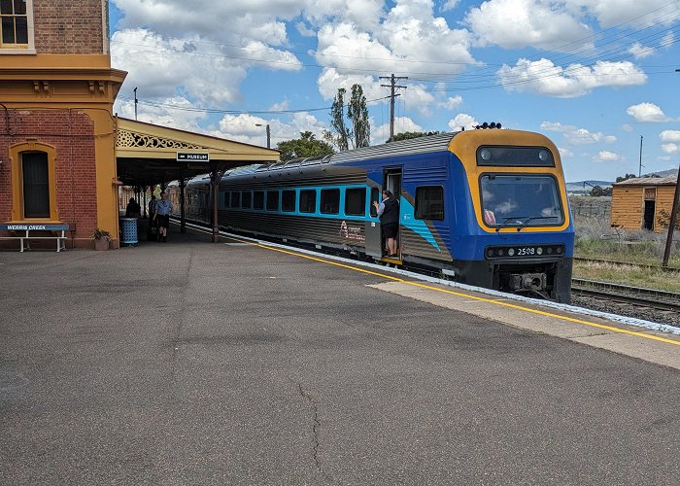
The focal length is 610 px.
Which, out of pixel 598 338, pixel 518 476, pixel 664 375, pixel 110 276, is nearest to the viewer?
pixel 518 476

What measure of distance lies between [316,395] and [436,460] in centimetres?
132

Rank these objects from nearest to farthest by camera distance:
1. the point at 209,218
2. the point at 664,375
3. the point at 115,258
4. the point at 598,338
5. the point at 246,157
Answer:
1. the point at 664,375
2. the point at 598,338
3. the point at 115,258
4. the point at 246,157
5. the point at 209,218

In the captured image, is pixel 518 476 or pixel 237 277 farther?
pixel 237 277

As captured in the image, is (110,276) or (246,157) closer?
(110,276)

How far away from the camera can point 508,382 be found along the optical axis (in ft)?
16.4

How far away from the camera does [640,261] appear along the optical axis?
22.2m

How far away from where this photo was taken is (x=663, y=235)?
28.4 metres

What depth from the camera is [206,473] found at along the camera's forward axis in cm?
345

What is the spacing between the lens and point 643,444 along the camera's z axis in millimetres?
3824

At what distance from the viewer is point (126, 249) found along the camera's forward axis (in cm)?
1589

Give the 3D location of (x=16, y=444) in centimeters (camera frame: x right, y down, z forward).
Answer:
(-200, 124, 378)

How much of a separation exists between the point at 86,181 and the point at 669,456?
1457cm

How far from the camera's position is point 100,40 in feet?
48.9

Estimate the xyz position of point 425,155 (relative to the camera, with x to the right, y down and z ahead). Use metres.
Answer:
(1.65, -1.69, 11.80)

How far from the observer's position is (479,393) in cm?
474

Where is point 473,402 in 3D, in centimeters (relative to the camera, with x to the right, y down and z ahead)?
(99, 118, 454)

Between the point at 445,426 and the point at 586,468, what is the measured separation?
3.05ft

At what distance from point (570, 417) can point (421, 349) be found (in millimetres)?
1939

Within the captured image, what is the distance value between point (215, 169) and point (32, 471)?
16.0 m

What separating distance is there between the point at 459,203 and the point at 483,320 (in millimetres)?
3788

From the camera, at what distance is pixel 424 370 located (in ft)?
17.5

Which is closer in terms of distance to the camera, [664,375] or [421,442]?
[421,442]
